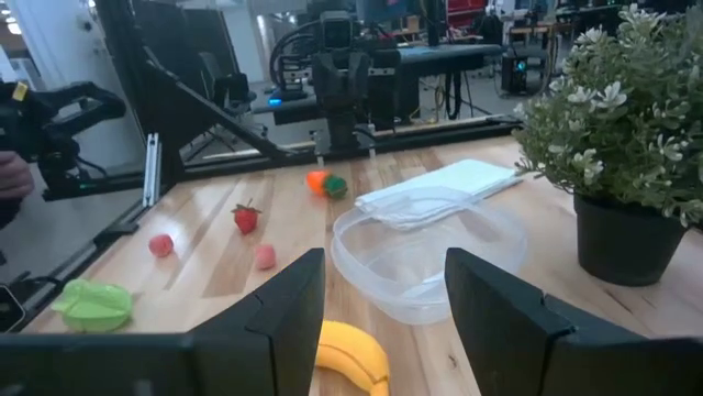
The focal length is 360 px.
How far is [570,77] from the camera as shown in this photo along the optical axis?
0.953ft

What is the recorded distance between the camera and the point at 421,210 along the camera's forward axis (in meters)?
0.460

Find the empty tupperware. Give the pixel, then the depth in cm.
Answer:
[423, 264], 38.0 cm

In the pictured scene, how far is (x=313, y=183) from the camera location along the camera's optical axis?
581 millimetres

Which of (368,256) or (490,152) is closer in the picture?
(368,256)

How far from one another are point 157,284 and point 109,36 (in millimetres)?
483

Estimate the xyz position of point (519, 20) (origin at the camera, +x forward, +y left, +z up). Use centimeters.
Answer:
(461.2, -218.2, 237.2)

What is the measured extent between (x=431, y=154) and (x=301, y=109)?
0.509 meters

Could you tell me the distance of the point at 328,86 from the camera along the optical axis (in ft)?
1.776

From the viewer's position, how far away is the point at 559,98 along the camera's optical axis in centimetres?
29.2

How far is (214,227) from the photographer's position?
0.531m

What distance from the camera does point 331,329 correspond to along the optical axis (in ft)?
0.890

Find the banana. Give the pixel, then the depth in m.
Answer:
[350, 354], 0.253 m

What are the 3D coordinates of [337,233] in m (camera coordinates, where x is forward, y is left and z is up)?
(0.374, 0.015, -0.033)

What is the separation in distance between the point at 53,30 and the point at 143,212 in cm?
380.4

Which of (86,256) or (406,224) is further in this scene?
(86,256)

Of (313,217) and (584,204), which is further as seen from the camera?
(313,217)

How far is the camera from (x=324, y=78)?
0.534m

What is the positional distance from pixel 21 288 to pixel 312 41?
0.473 m
